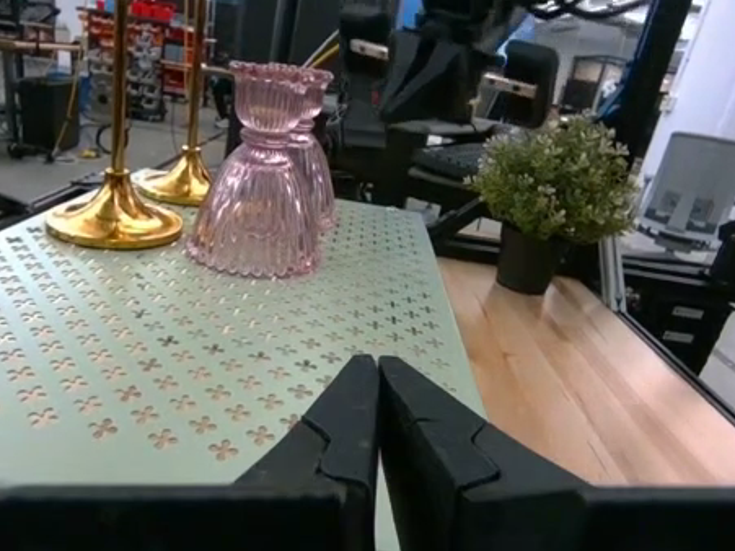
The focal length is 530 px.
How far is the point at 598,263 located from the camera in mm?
633

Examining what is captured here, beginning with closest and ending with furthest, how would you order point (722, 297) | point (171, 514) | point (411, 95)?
point (171, 514)
point (411, 95)
point (722, 297)

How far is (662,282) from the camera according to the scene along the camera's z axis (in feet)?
2.149

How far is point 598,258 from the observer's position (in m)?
0.633

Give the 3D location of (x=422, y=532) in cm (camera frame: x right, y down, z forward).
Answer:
(0.8, 3.6, 7.3)

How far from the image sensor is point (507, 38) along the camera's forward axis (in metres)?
0.406

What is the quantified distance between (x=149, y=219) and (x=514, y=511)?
326 mm

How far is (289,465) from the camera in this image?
6.2 centimetres

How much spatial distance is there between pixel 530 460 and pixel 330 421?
0.027 m

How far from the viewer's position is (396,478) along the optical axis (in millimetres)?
86

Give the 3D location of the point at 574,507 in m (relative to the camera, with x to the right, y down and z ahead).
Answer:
(0.015, 0.016, 0.038)

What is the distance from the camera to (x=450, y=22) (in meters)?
0.380

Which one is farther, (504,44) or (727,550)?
(504,44)

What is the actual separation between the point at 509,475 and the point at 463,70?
0.369m

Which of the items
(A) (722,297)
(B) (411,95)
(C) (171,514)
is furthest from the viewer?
(A) (722,297)

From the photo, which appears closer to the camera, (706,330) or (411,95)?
(411,95)

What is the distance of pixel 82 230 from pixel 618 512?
1.071ft

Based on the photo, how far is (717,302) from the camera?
662 mm

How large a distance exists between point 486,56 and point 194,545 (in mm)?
420

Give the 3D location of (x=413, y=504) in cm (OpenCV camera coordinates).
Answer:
(0.7, 3.4, 7.8)

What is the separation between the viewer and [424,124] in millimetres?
403

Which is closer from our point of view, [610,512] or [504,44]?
[610,512]

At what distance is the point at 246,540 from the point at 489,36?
418mm
